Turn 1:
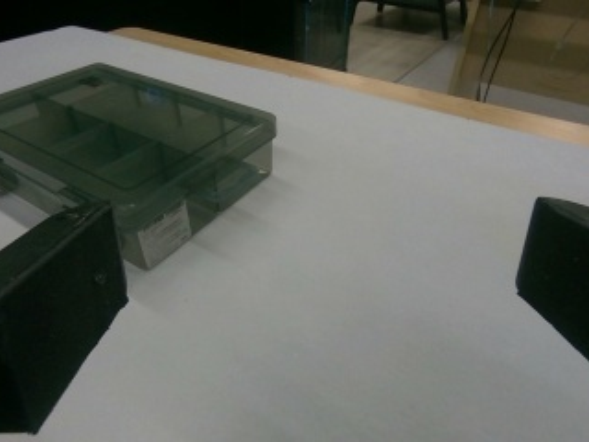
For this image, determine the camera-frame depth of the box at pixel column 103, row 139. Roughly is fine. Roughly 11 inches.
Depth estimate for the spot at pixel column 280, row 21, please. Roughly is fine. Roughly 58 inches.
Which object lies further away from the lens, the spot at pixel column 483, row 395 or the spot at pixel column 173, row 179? The spot at pixel column 173, row 179.
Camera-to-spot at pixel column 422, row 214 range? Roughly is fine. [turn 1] Roughly 11 inches.
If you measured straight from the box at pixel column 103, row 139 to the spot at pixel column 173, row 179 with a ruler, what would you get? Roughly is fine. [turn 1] Roughly 4 inches.
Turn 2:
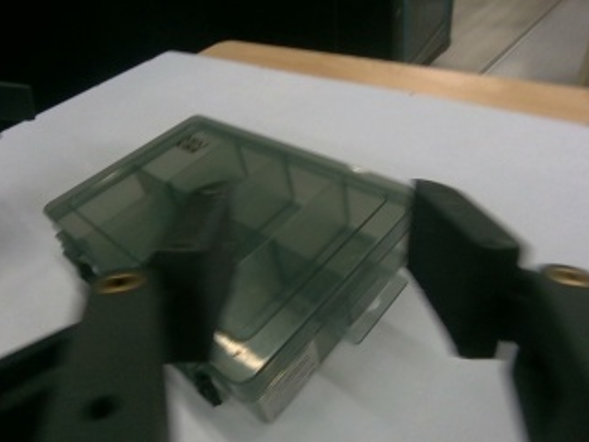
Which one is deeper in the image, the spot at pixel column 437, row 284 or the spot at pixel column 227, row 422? The spot at pixel column 227, row 422.
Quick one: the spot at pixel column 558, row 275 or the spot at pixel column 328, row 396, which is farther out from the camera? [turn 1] The spot at pixel column 328, row 396.
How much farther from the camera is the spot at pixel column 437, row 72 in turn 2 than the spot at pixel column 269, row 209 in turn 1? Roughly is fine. 7 inches.
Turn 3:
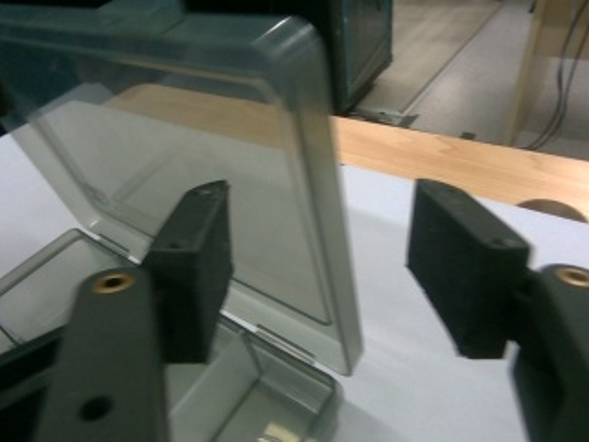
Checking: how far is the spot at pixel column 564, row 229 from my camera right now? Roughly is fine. Roughly 10 inches.
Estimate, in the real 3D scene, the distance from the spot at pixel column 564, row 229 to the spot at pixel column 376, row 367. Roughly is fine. Roughly 6 inches.
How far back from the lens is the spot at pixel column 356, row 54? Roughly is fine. Roughly 65 inches.
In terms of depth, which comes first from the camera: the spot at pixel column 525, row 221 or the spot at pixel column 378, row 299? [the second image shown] The spot at pixel column 378, row 299.
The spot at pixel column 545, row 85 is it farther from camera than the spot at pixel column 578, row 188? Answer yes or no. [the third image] Yes.
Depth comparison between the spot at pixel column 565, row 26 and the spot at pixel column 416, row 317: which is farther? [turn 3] The spot at pixel column 565, row 26.
